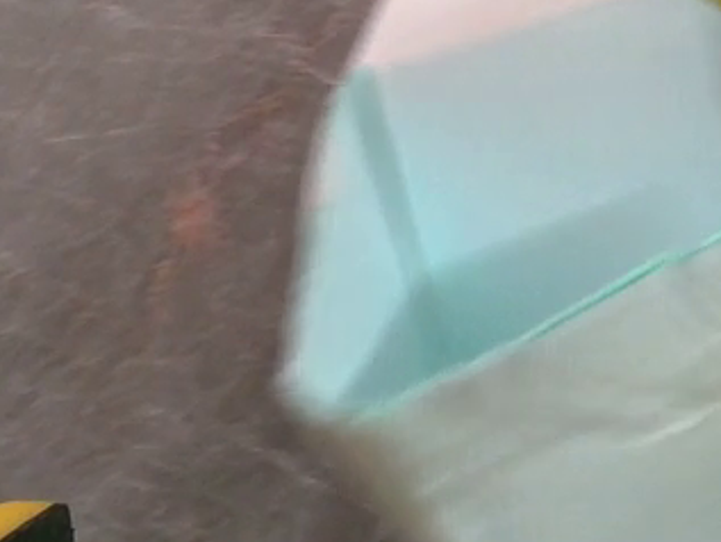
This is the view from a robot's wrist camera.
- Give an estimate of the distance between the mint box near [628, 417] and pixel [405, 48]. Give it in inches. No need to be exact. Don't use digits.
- two inches
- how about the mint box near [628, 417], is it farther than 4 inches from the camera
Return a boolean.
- false
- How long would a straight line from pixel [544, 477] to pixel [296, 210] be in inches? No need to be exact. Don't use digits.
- six inches
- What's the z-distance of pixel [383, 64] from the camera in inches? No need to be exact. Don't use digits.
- four inches
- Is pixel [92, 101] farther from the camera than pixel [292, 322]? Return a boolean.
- true
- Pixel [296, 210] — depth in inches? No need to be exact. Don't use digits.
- nine inches
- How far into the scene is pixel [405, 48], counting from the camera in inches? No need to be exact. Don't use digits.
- four inches
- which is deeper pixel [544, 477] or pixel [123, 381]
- pixel [123, 381]
